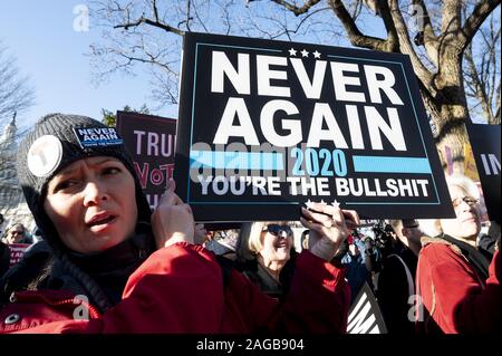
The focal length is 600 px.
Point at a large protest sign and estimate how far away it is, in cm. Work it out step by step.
Position in the image: (302, 132)
Endpoints: (180, 112), (436, 154)
Size in pixels = √((436 − 180)² + (154 − 112)²) = 259 px
True size ≈ 71.7 cm
Distance = focal length × true size / size in pixels = 600 × 71.7 / 259 = 166.1 cm
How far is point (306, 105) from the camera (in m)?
1.677
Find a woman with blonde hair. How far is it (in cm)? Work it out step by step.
Position in the image: (267, 256)
Endpoints: (260, 221), (277, 298)
Size in pixels = √((277 − 260)² + (298 − 221)²) = 79 px
True size ≈ 33.6 cm
Distance = focal length × true size / size in pixels = 600 × 33.6 / 79 = 255.2 cm
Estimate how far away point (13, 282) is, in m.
1.331
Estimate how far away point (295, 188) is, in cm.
158.4
